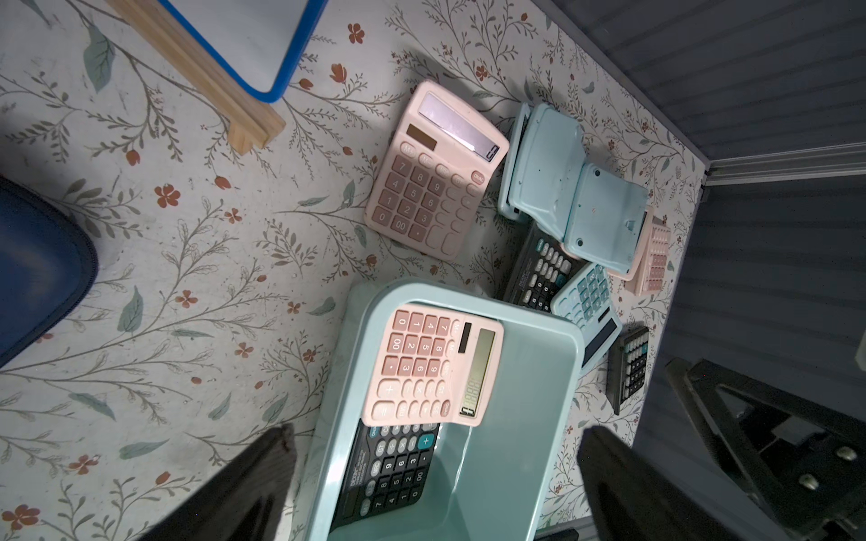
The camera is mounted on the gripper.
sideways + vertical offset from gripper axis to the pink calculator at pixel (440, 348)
Right: 0.9 cm, down: 12.4 cm

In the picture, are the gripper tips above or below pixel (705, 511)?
Above

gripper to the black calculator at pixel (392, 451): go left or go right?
Left

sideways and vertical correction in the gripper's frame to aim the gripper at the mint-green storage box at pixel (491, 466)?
Right: 6.6 cm, down: 24.3 cm

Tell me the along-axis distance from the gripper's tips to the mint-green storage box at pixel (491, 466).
About 14.4 cm

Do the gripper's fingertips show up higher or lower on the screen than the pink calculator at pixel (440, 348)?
Lower

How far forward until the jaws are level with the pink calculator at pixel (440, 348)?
About 18.7 cm

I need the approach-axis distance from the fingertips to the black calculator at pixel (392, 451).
About 15.4 cm

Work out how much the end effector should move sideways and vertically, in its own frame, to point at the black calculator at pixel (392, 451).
Left: 4.4 cm, down: 23.3 cm

